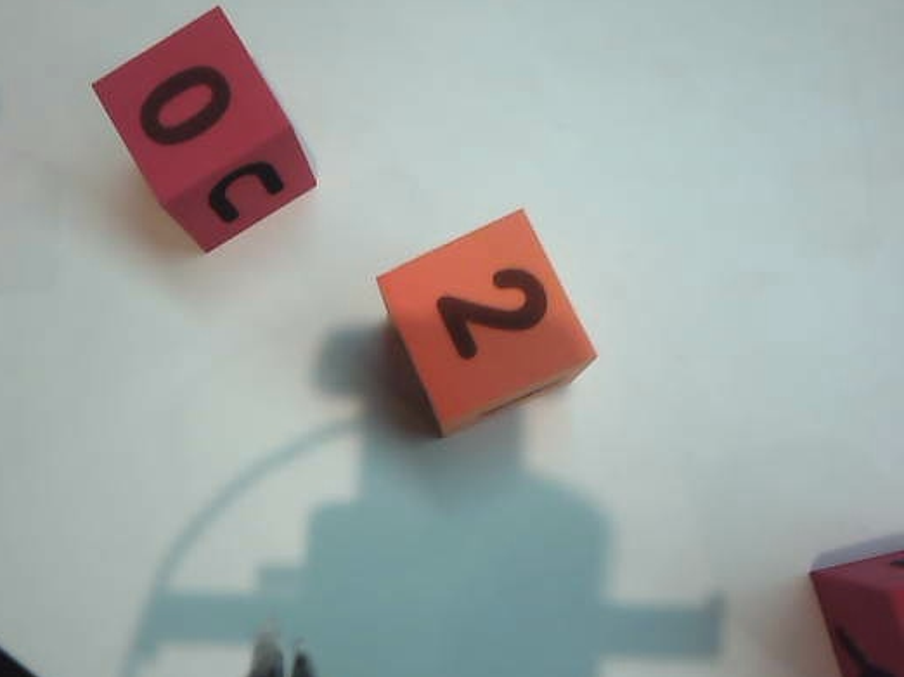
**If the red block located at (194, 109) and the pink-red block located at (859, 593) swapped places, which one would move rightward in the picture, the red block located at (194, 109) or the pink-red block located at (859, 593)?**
The red block

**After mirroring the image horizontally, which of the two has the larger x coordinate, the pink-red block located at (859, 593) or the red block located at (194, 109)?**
The red block

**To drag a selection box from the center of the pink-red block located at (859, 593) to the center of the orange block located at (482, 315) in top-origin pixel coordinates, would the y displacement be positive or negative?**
Negative

